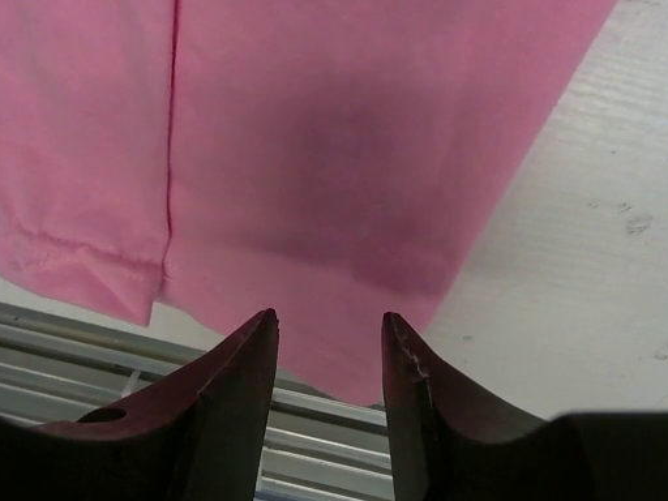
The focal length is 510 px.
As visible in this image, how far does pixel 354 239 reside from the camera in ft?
0.547

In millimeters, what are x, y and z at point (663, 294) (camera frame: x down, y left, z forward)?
(14, -104, 156)

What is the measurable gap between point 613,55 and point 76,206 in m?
0.172

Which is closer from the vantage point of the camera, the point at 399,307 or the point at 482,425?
the point at 482,425

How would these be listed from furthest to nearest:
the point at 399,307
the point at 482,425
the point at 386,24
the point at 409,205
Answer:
1. the point at 399,307
2. the point at 409,205
3. the point at 386,24
4. the point at 482,425

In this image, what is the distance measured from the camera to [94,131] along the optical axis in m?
0.165

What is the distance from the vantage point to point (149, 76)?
15.0 centimetres

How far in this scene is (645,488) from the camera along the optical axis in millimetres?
29

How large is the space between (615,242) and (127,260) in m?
0.161

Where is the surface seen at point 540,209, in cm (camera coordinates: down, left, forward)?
(-1.2, -6.1, 14.9)

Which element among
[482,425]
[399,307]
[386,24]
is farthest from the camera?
[399,307]

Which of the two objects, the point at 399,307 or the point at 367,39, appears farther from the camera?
the point at 399,307

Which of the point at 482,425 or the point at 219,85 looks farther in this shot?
the point at 219,85

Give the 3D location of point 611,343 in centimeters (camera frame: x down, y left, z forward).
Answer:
(3.2, -9.6, 17.2)

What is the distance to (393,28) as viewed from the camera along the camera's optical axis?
12.9 centimetres

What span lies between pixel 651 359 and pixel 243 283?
147 millimetres

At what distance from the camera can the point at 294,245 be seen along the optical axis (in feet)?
0.569

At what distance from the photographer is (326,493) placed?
0.268 meters

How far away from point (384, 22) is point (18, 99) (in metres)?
0.117

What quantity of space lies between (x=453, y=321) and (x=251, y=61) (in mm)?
108

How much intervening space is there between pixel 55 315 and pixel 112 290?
0.057 meters

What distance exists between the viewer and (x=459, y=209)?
0.505 ft

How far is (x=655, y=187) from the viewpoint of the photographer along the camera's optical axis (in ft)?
0.452
